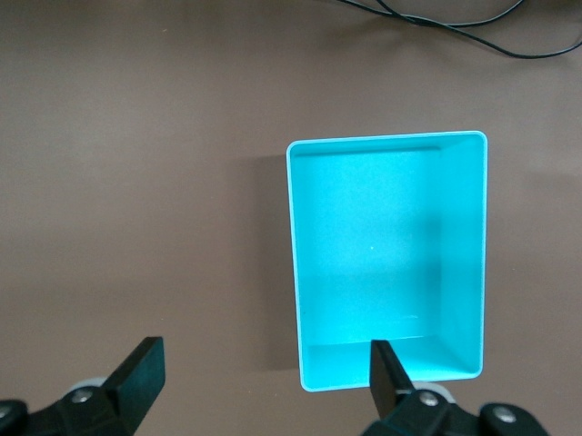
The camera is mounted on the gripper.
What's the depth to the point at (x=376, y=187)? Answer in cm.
52.5 cm

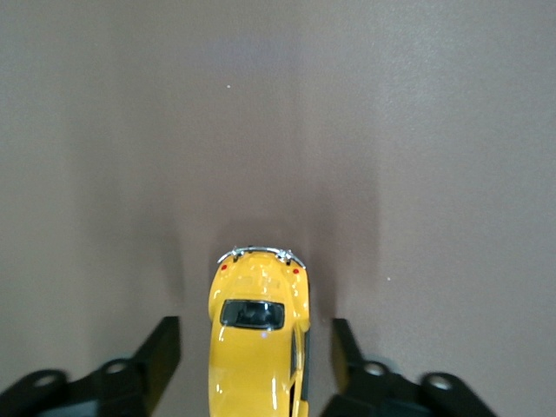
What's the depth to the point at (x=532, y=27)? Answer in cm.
14.1 cm

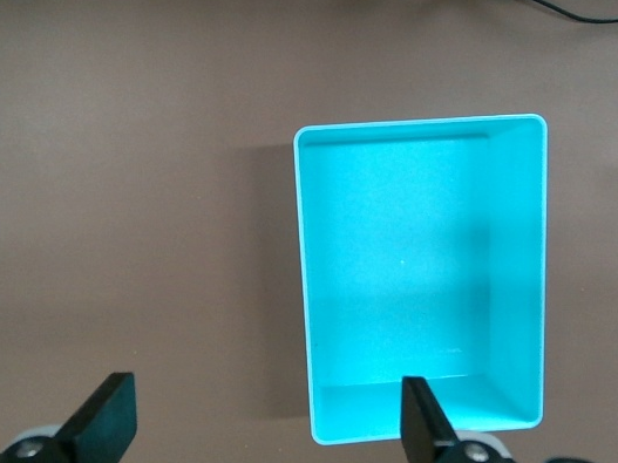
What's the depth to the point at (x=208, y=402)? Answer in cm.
56.1 cm

